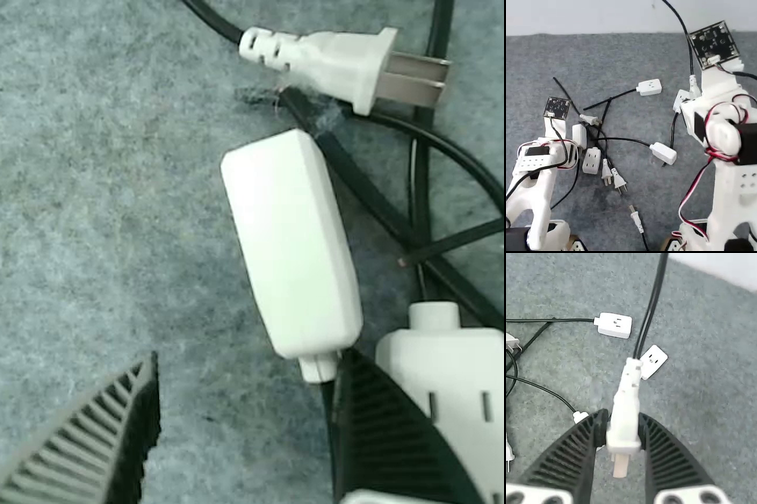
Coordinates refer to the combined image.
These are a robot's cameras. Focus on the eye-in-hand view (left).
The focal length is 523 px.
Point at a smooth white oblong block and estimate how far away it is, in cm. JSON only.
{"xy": [292, 244], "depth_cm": 11.6}
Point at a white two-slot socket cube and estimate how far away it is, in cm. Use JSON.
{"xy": [460, 394], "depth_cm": 12.1}
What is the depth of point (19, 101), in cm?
15.1
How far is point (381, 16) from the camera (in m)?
0.145
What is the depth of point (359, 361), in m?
0.120
